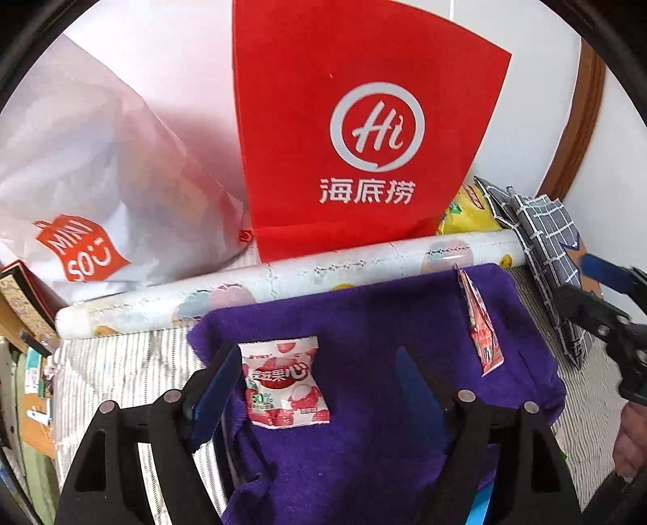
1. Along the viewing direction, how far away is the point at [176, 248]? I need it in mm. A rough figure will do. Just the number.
195
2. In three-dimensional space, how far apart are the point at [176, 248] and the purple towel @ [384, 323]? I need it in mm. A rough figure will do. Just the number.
205
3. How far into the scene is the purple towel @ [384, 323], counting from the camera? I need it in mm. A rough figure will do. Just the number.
230
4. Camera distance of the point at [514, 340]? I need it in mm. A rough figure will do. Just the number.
214
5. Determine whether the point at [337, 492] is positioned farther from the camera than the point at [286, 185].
No.
